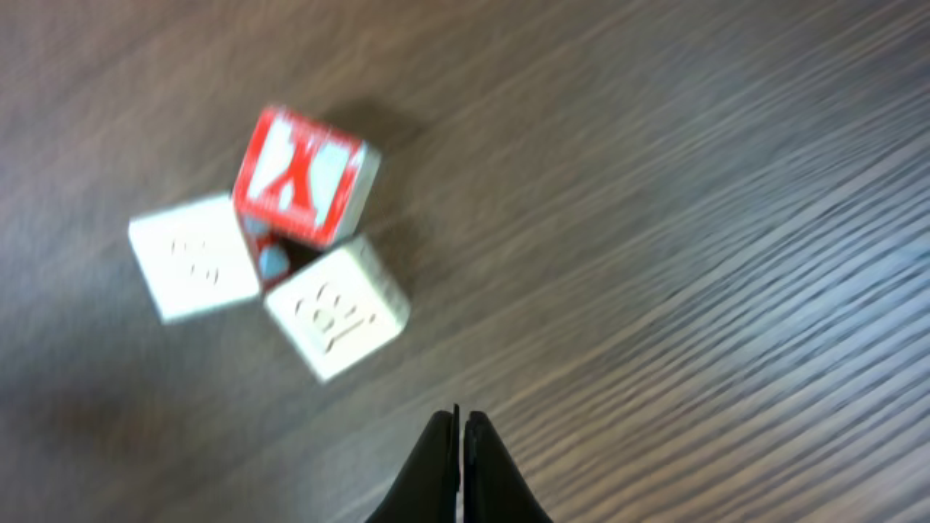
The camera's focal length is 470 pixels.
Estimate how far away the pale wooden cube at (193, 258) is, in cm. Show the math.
Real span ≈ 3.0 cm
Endpoints: (176, 207), (211, 310)
Span in pixels = √((211 − 176)² + (310 − 207)²) = 109 px
Distance = focal length × real span / span in pixels = 470 × 3.0 / 109 = 12.9 cm
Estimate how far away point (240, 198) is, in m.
0.129
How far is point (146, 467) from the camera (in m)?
0.171
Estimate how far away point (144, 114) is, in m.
0.154
